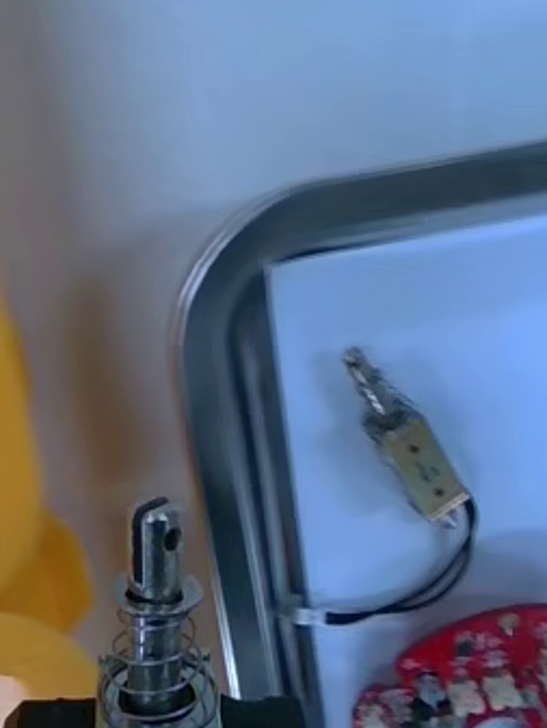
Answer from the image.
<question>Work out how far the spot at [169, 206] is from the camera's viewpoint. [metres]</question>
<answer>0.215 metres.</answer>
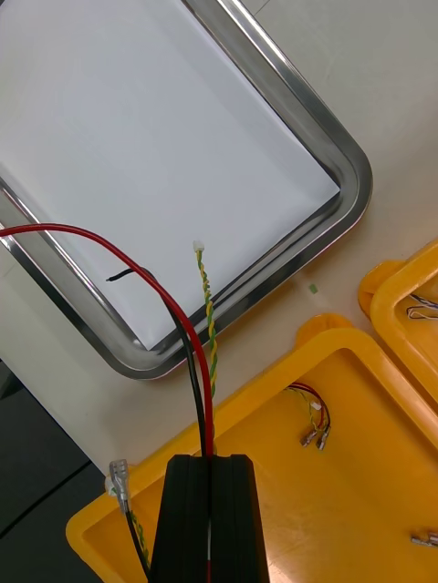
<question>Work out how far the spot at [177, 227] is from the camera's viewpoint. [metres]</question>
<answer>0.303 metres.</answer>
